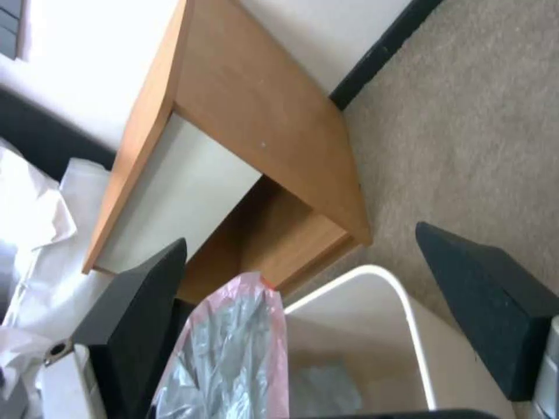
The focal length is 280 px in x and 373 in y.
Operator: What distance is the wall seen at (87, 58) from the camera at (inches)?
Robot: Approximately 25.5in.
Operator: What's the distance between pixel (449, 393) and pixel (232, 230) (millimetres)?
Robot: 722mm
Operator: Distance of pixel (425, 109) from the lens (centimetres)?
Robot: Roughly 58.1cm from the viewpoint.
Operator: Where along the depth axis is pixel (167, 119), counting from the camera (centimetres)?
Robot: The depth is 35.8cm.
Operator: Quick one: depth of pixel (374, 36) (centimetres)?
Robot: That's 66.0cm.
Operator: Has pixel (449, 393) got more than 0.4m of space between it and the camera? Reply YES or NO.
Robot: NO
